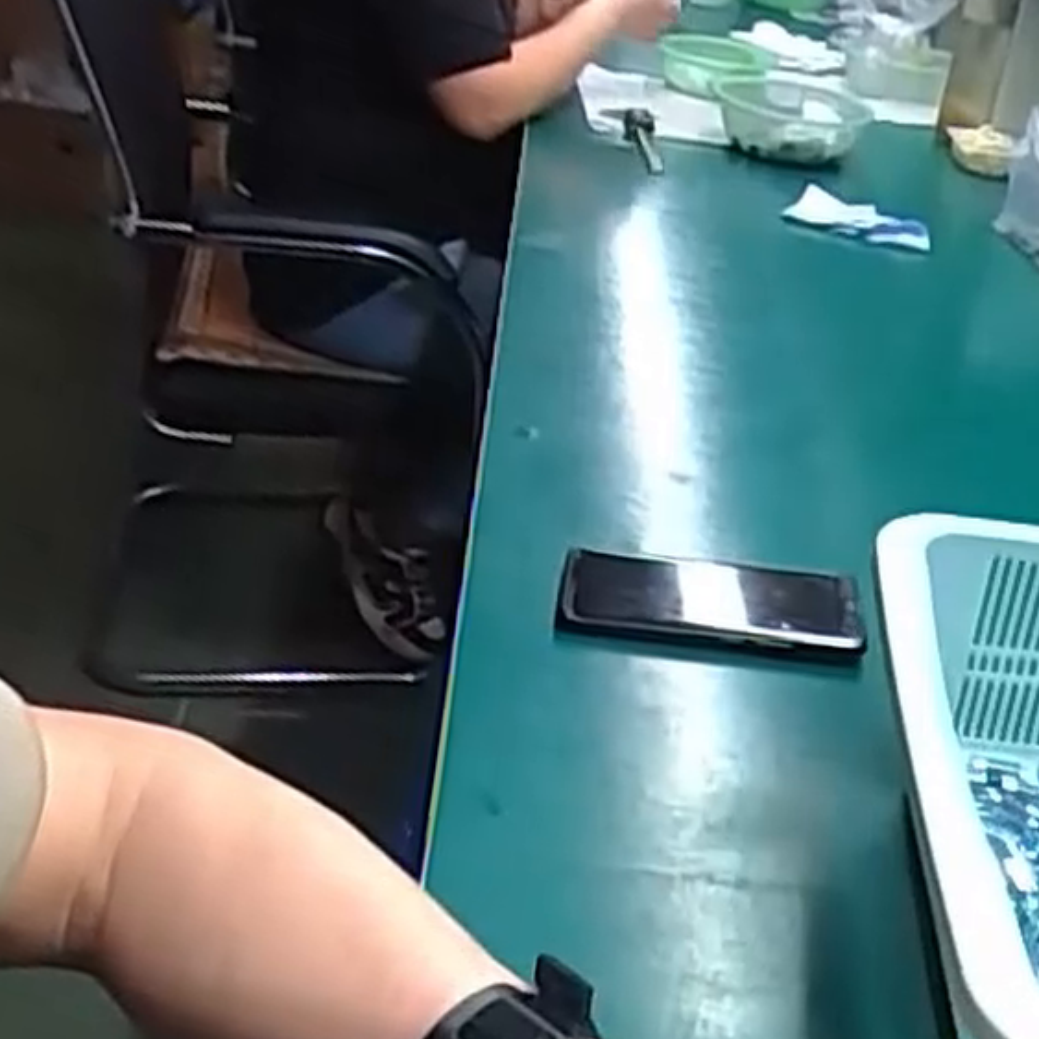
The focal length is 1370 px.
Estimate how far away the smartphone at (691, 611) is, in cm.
75.2
